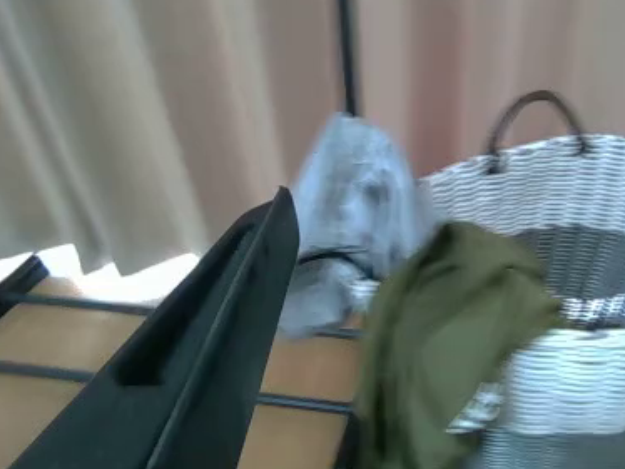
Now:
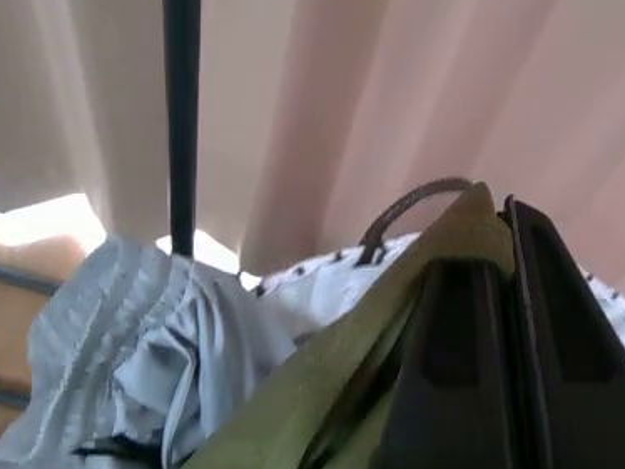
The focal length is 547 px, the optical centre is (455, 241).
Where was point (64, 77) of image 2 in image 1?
[252, 152]
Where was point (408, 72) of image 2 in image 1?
[485, 67]
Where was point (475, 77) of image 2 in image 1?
[536, 54]
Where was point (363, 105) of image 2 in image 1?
[459, 107]
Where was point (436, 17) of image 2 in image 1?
[493, 14]
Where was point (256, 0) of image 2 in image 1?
[369, 43]
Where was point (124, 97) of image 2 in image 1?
[292, 155]
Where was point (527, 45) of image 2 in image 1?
[566, 14]
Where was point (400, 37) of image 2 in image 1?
[471, 39]
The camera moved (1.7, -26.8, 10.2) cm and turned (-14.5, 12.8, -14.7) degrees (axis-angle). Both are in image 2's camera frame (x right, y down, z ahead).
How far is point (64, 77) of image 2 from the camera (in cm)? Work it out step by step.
In image 1: (252, 152)
Lens distortion: too large to triangulate
Depth ~ 63.9 cm
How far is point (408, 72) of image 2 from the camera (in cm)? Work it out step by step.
In image 1: (485, 67)
Lens distortion: small
Corrected for the turn = (485, 67) rotated by (14.5, -12.8, 14.7) degrees = (427, -103)
Disparity in y = -103 - 72 = -175 px
Pixels from centre = -103 - 241 = -344 px
Depth = (focal length * move down - pixels from centre * move ahead) / disparity = (547 * (-26.8) - (-344) * 10.2) / (-175) = (-14659.6 - (-3508.8)) / (-175) = -11150.8 / (-175) = 63.7 cm
